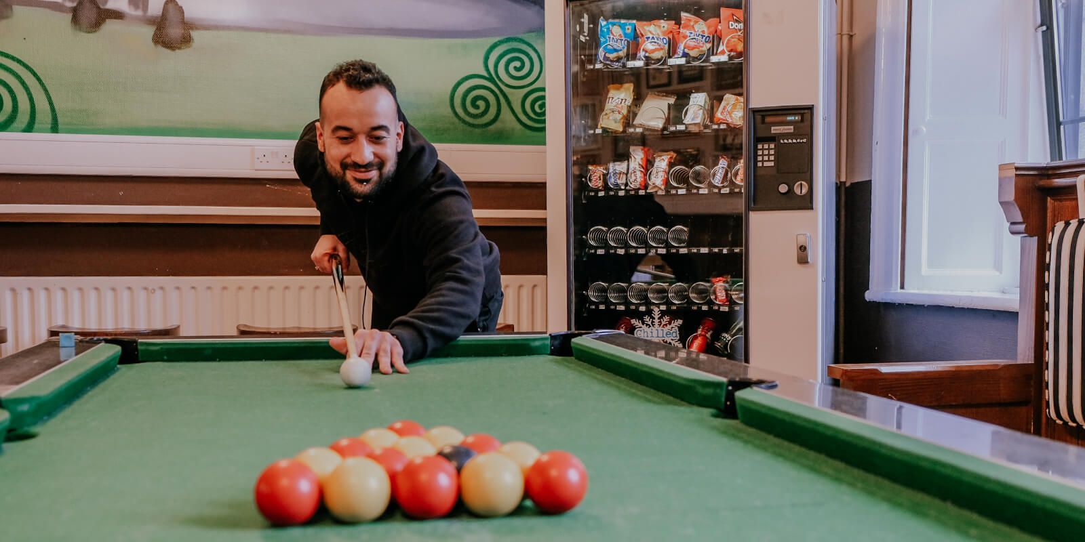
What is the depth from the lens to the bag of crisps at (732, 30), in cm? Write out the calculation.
Edges: (734, 8), (730, 59)
True size across the view ≈ 23.8 cm
Apparent size = √((734 − 730)² + (59 − 8)²) = 51 px
Focal length ≈ 760 px
Distance = focal length × true size ÷ apparent size = 760 × 23.8 ÷ 51 = 354.7 cm
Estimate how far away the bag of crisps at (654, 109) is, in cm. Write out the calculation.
Edges: (660, 93), (646, 128)
True size across the view ≈ 18.7 cm
Apparent size = √((660 − 646)² + (128 − 93)²) = 38 px
Distance = focal length × true size ÷ apparent size = 760 × 18.7 ÷ 38 = 374.0 cm
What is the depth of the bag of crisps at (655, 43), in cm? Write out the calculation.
Edges: (655, 19), (655, 66)
True size across the view ≈ 22.0 cm
Apparent size = 66 − 19 = 47 px
Distance = focal length × true size ÷ apparent size = 760 × 22.0 ÷ 47 = 355.7 cm
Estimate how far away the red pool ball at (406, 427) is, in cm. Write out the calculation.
Edges: (387, 428), (423, 427)
True size across the view ≈ 4.9 cm
Apparent size = √((423 − 387)² + (428 − 427)²) = 36 px
Distance = focal length × true size ÷ apparent size = 760 × 4.9 ÷ 36 = 103.4 cm
